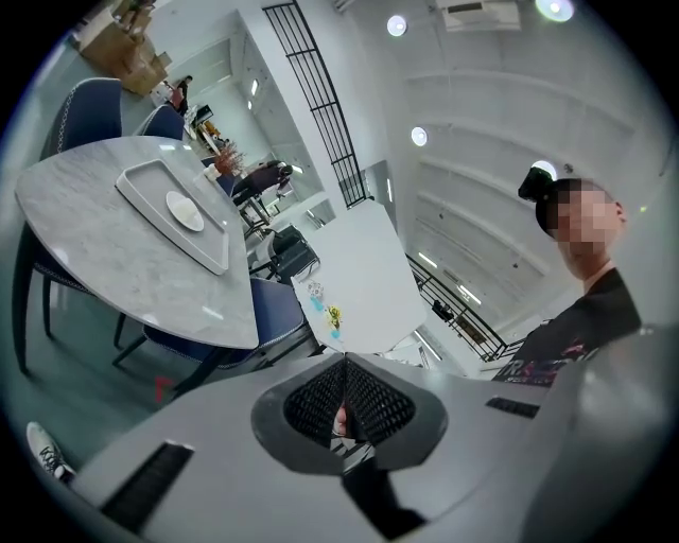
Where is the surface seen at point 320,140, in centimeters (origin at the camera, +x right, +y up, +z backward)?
(-52.9, 321.0, -323.2)

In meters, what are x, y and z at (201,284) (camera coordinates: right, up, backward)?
(-0.337, -0.029, -0.309)

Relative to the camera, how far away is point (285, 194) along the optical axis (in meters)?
5.059

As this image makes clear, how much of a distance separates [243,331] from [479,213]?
5468 millimetres

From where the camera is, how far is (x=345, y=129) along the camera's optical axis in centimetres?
326.9

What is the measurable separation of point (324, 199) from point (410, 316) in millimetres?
3693

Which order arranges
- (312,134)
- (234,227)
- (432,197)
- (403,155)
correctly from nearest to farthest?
(234,227), (312,134), (403,155), (432,197)

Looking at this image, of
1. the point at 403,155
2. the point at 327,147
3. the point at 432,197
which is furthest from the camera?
the point at 432,197

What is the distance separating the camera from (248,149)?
4010 mm

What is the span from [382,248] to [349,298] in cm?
141.2

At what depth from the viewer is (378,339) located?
8.540ft

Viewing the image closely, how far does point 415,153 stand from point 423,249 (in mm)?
3686

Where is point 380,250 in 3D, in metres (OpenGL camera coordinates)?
(0.859, 0.497, -3.593)

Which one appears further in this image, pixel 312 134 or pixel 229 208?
pixel 312 134

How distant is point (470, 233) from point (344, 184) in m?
4.096

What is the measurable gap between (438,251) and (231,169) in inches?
255.87

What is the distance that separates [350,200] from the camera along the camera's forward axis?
4.819 meters

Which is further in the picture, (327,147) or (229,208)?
(327,147)

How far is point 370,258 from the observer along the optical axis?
3.534 meters

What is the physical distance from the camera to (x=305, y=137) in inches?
119.93

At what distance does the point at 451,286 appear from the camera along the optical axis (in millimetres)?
5200

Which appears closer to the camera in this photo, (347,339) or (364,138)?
(347,339)

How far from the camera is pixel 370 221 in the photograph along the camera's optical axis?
4129mm
